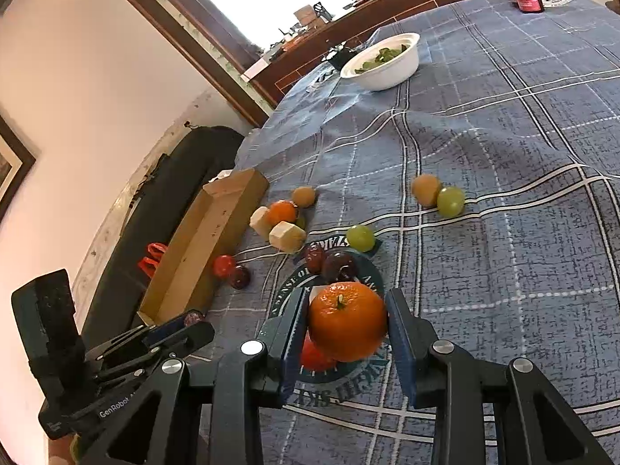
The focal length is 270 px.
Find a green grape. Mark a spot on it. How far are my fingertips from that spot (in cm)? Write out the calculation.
Where the fingertips would meet: at (347, 300), depth ≈ 12.9 cm
Green grape: at (361, 237), depth ≈ 22.8 cm
Ahead = object depth - fingertip depth = 22.8 - 12.9 = 9.9 cm
Right of the fingertips ≈ 1.2 cm
Down from the fingertips ≈ -2.6 cm
Total distance = √(ahead² + right² + down²) = √(9.9² + 1.2² + (-2.6)²) = 10.3 cm
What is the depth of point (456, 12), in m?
0.450
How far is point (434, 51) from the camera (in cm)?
40.8
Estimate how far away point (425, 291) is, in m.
0.183
